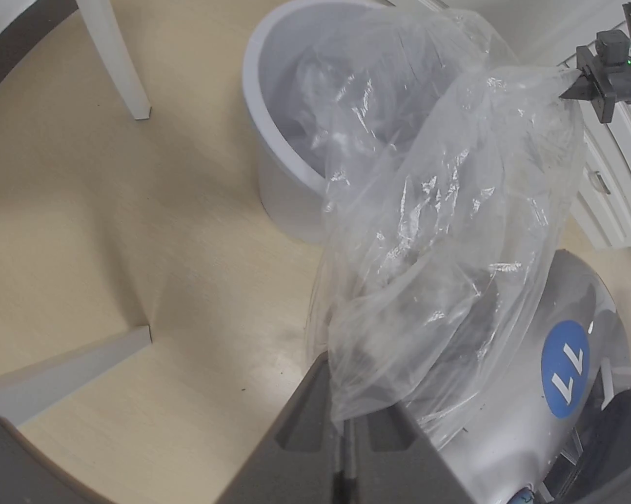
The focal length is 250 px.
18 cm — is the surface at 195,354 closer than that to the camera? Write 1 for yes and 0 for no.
0
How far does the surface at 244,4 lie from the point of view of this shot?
about 39.8 cm
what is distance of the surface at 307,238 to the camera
about 36.1 cm
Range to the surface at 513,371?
about 16.9 cm
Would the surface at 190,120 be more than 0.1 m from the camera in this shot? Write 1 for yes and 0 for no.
1
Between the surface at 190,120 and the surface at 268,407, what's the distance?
about 45.4 cm
